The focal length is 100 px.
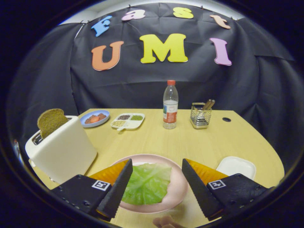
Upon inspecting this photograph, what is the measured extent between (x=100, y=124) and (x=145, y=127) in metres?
0.264

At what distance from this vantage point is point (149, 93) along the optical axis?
77.6 cm

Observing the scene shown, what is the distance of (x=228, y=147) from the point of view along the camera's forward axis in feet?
0.953

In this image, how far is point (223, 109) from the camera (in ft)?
2.422

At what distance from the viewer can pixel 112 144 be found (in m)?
0.365

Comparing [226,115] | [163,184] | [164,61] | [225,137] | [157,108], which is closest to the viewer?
[163,184]

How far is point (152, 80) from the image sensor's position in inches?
28.87

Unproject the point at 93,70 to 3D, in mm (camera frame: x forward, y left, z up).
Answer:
(714, 528, 442)

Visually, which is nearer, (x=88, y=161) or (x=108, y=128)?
(x=88, y=161)

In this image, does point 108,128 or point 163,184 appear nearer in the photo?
point 163,184

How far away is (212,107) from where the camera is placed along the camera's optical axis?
0.759 m

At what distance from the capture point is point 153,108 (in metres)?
0.819

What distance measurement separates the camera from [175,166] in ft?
0.738

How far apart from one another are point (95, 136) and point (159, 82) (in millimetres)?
600

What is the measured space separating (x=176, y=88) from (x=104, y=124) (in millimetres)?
577

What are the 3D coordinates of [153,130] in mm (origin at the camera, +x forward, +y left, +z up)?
(455, -4, -87)

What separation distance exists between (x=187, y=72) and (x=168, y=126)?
511 mm

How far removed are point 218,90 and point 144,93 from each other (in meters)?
0.610

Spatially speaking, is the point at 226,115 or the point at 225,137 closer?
the point at 225,137

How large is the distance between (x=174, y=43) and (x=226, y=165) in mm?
895

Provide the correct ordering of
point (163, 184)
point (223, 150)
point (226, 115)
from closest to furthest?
1. point (163, 184)
2. point (223, 150)
3. point (226, 115)

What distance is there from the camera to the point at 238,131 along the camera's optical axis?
1.177ft

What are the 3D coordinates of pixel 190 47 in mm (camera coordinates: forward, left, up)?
(579, -277, 592)
